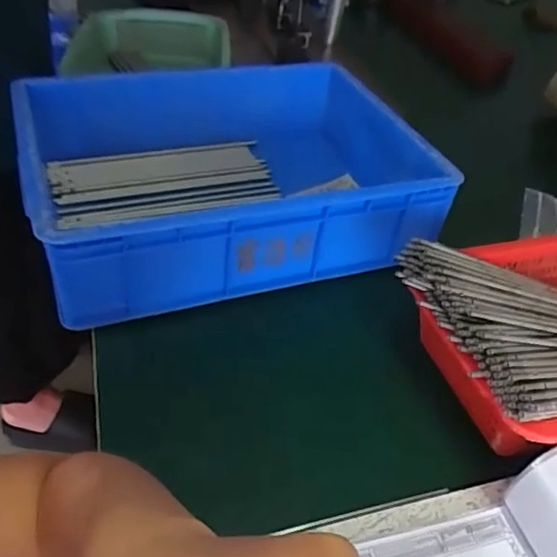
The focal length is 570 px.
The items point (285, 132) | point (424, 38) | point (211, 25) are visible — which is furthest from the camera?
point (424, 38)

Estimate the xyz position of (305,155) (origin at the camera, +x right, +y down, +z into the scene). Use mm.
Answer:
(36, -160, 740)

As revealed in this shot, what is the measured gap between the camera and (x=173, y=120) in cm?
67.0

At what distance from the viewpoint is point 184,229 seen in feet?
1.546

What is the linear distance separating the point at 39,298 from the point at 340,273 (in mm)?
563

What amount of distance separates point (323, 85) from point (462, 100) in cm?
42.3

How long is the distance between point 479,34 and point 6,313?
941 millimetres

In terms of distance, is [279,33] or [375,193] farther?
[279,33]

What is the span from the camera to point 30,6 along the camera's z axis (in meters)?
0.726

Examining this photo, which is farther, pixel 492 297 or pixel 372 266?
pixel 372 266

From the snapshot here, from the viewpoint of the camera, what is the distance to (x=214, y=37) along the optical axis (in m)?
0.823

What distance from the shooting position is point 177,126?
675 millimetres

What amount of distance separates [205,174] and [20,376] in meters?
0.547

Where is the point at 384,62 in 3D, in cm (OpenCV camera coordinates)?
(18.7, -38.3, 100.2)

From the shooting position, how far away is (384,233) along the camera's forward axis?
58.1 centimetres

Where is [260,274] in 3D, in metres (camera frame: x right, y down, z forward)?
(-0.018, -0.004, 0.552)

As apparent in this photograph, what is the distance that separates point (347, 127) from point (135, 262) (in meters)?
0.348

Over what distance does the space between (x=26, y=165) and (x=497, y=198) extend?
2.361ft

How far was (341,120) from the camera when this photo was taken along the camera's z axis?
2.302ft

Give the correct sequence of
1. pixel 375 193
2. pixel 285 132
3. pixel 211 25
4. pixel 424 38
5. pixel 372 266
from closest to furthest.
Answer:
pixel 375 193
pixel 372 266
pixel 285 132
pixel 211 25
pixel 424 38

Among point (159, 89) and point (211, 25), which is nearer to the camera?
point (159, 89)

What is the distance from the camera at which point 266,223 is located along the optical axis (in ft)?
1.663

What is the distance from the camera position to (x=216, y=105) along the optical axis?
0.683 meters
